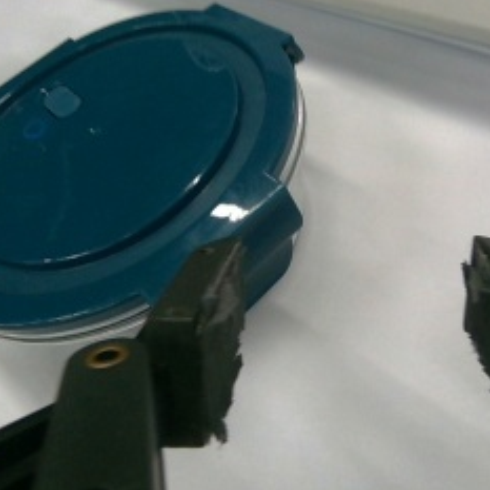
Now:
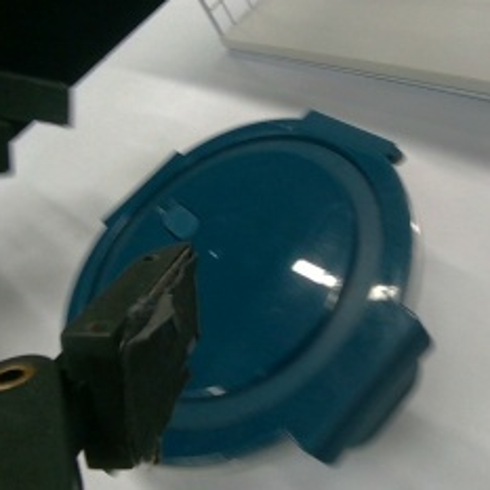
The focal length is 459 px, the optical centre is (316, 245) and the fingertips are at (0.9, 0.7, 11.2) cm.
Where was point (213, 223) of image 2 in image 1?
[95, 104]
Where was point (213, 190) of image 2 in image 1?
[101, 74]
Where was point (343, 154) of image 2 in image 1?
[240, 44]
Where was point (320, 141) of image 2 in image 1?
[219, 32]
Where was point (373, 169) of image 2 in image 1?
[267, 57]
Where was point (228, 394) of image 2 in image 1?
[89, 260]
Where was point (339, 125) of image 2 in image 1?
[242, 18]
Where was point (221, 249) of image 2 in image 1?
[100, 126]
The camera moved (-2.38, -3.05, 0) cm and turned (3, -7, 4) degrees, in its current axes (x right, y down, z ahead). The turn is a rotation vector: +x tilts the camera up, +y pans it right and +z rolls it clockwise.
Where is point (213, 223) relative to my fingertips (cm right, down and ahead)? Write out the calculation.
Match in image 1: (95, 104)
Lens distortion: small
Corrected for the turn = (95, 104) rotated by (-3, 7, -4) degrees = (155, 149)
Shift in y = 149 − 223 = -74 px
Pixels from centre = 149 − 245 = -96 px
Depth = (focal length × move down − pixels from centre × move ahead) / shift = (459 × (-3.05) − (-96) × 0) / (-74) = (-1399.95 − 0) / (-74) = -1399.95 / (-74) = 18.9 cm
Right of the camera = (x − centre x) × depth / focal length = (213 − 316) × 18.9 / 459 = -4.2 cm
Down from the camera = (y − centre y) × depth / focal length = (223 − 245) × 18.9 / 459 = -0.9 cm
From the fingertips = (right, down, depth) − fingertips = (-4.2, -0.9, 18.9) − (0.9, 0.7, 11.2) = (-5.1, -1.6, 7.7) cm
Between the fingers? no
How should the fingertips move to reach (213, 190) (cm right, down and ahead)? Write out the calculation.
Match in image 1: (101, 74)
Lens distortion: small
Corrected for the turn = (101, 74) rotated by (-3, 7, -4) degrees = (159, 121)
Shift in y = 121 − 190 = -69 px
Pixels from centre = 121 − 245 = -124 px
Depth = (focal length × move down − pixels from centre × move ahead) / shift = (459 × (-3.05) − (-124) × 0) / (-69) = (-1399.95 − 0) / (-69) = -1399.95 / (-69) = 20.3 cm
Right of the camera = (x − centre x) × depth / focal length = (213 − 316) × 20.3 / 459 = -4.6 cm
Down from the camera = (y − centre y) × depth / focal length = (190 − 245) × 20.3 / 459 = -2.4 cm
From the fingertips = (right, down, depth) − fingertips = (-4.6, -2.4, 20.3) − (0.9, 0.7, 11.2) = (-5.5, -3.1, 9.1) cm
Between the fingers? no
